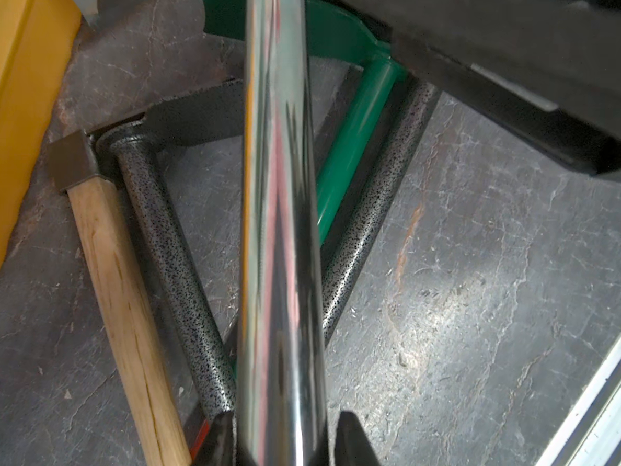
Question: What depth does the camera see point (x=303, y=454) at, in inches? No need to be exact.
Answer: Approximately 3 in.

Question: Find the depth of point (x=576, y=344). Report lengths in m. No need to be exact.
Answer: Approximately 0.26 m.

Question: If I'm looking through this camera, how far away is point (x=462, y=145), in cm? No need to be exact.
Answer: Approximately 27 cm.

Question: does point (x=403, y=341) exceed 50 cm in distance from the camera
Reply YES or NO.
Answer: NO.

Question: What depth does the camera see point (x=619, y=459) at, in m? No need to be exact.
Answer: Approximately 0.26 m.

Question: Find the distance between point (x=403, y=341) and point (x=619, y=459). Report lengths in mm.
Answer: Approximately 168 mm.

